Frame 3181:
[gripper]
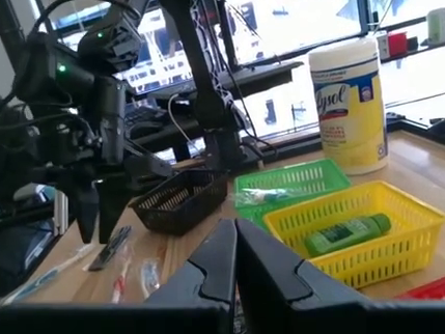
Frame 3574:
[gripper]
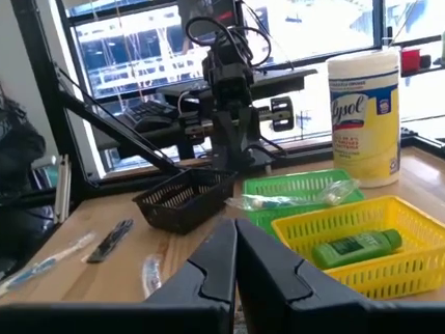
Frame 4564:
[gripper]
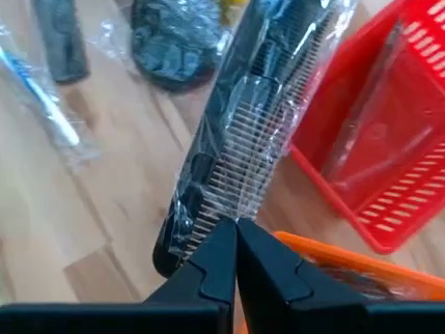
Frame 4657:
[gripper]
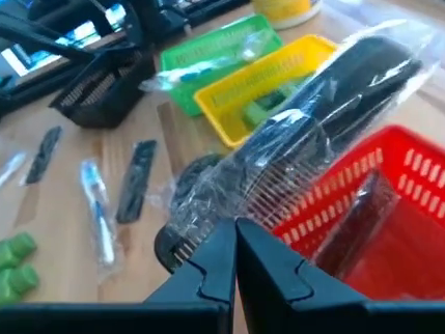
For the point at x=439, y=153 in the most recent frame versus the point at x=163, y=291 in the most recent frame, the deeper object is the point at x=439, y=153 in the most recent frame.
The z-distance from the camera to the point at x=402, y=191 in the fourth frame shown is 264 mm.
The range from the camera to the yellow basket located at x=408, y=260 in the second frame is 300 mm.
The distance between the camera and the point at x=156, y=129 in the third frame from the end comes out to 1011 mm.
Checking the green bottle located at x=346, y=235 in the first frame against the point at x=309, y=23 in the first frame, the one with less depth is the green bottle located at x=346, y=235 in the first frame.
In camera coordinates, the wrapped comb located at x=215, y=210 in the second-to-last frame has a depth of 114 mm.
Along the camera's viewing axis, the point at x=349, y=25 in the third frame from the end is 3266 mm out.
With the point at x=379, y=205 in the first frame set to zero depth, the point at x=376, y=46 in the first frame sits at 110 mm.
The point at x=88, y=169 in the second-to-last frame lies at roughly 242 mm from the camera.
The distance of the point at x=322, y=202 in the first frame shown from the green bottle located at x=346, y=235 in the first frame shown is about 46 mm.
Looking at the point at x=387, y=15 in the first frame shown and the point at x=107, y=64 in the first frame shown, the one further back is the point at x=387, y=15 in the first frame shown.
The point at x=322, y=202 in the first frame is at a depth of 404 mm.
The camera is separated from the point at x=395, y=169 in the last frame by 260 mm.
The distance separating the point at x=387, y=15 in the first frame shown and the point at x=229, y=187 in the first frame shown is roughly 3325 mm.
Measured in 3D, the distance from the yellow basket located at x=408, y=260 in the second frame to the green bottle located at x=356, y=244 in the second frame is 73 mm.
